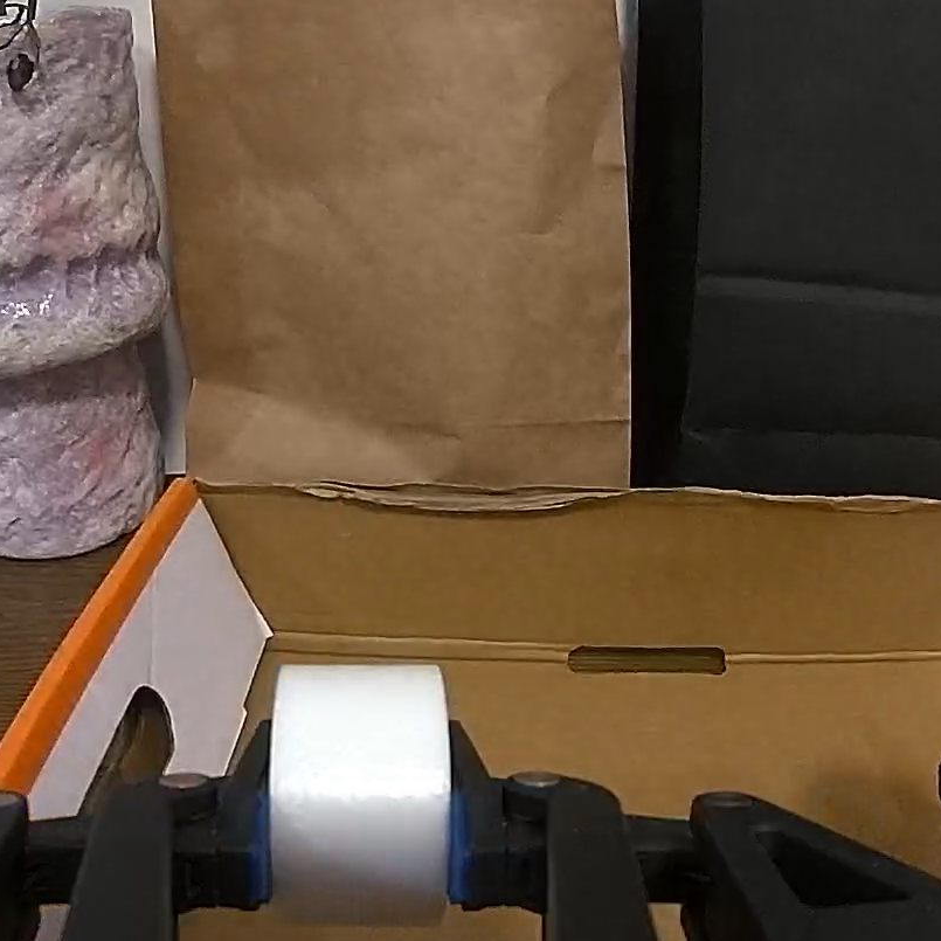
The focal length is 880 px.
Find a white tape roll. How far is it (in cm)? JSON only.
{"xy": [357, 737], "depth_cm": 11.6}
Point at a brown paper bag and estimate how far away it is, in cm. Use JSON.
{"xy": [396, 161], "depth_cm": 34.2}
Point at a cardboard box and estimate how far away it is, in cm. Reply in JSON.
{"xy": [669, 647], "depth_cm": 30.4}
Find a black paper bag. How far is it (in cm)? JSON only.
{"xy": [903, 109], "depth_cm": 26.9}
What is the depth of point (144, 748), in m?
0.226
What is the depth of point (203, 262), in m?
0.383
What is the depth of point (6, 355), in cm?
32.5
